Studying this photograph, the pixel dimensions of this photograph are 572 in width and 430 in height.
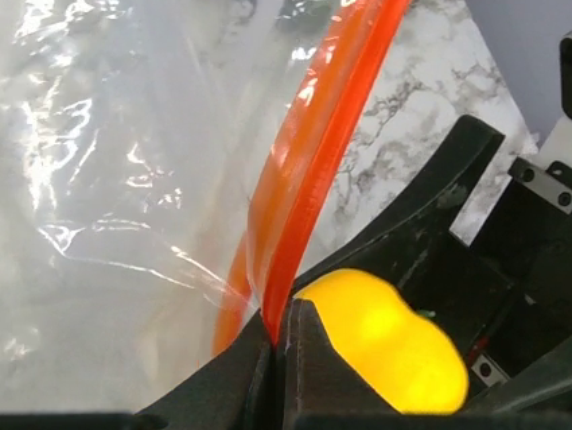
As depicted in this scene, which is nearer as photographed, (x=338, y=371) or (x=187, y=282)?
(x=338, y=371)

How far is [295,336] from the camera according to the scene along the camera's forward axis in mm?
113

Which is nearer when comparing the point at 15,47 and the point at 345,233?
the point at 15,47

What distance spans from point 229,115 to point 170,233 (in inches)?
4.38

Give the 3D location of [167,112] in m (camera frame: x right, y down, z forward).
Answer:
(-0.086, -0.074, 0.431)

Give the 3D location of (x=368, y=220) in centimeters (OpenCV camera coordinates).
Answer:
(7.4, 0.5, 51.9)

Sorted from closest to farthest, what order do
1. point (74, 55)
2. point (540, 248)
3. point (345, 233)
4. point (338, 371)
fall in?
point (338, 371) < point (540, 248) < point (74, 55) < point (345, 233)

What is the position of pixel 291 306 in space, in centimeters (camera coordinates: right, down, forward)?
(0.1, 2.1, 13.5)

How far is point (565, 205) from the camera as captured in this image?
226 mm

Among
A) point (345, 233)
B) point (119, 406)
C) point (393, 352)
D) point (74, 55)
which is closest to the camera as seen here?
point (393, 352)

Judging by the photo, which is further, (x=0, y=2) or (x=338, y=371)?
(x=0, y=2)

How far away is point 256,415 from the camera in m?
0.076

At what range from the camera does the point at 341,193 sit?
507mm

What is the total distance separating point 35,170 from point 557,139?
11.73 inches

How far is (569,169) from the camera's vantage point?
230 millimetres

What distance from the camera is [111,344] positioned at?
0.367 m

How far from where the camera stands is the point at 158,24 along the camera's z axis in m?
0.444

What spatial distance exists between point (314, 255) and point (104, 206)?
17.2 centimetres

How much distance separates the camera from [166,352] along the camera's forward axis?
38.6cm

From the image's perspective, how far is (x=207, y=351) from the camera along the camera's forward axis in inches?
15.86

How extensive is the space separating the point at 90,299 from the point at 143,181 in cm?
8.9

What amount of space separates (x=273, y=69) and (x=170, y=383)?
0.269 metres

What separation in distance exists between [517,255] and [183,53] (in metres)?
0.307
